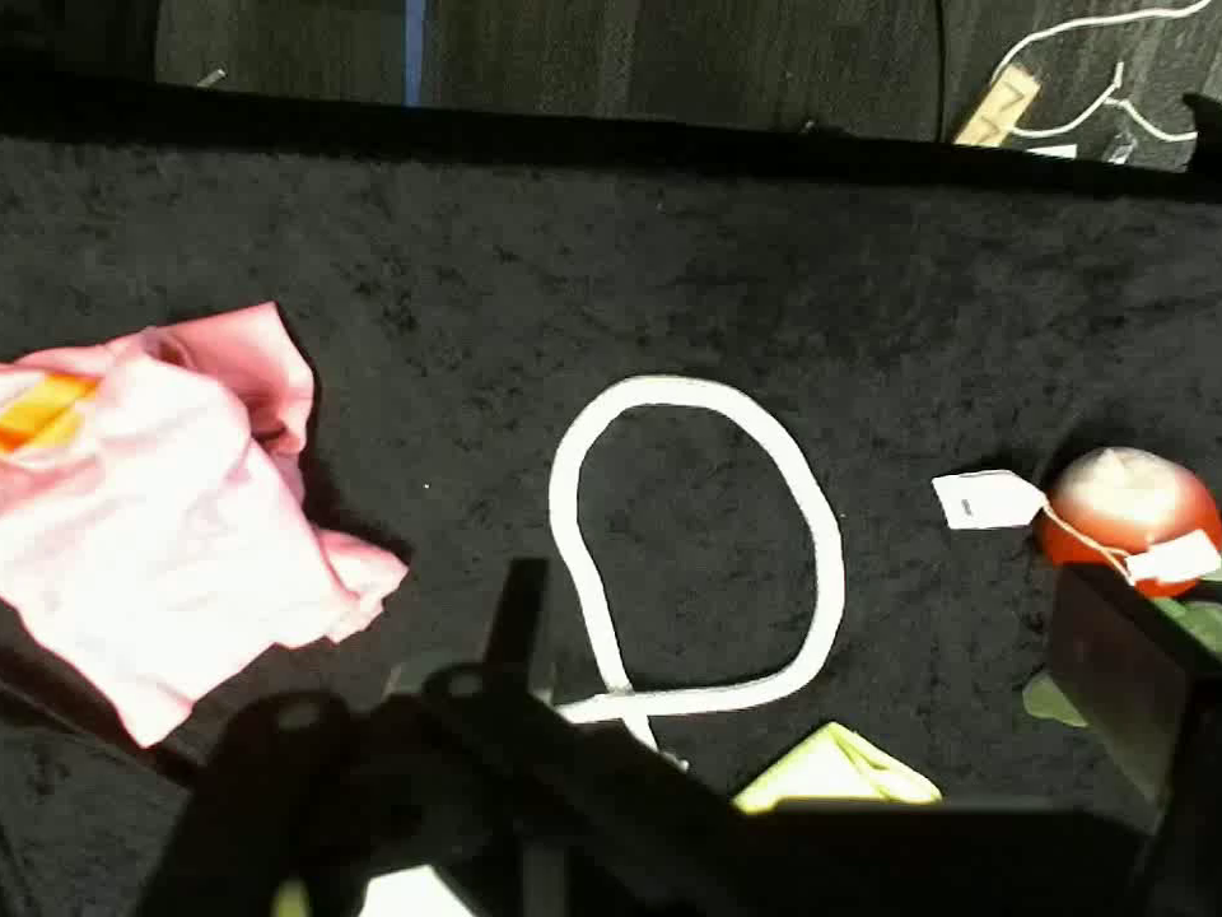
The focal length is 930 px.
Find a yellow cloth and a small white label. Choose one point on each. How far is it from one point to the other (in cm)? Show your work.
Yellow cloth: pixel (836, 766), depth: about 55.5 cm
Small white label: pixel (989, 501), depth: about 47.8 cm
Gap in the image plane: about 17.2 cm
Depth gap = 55.5 - 47.8 = 7.7 cm
Straight-line distance = sqrt(gap in the image plane^2 + depth gap^2) = sqrt(17.2^2 + 7.7^2) = 18.8 cm
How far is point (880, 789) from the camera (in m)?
0.56
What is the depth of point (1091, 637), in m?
0.15
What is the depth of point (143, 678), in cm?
53.2
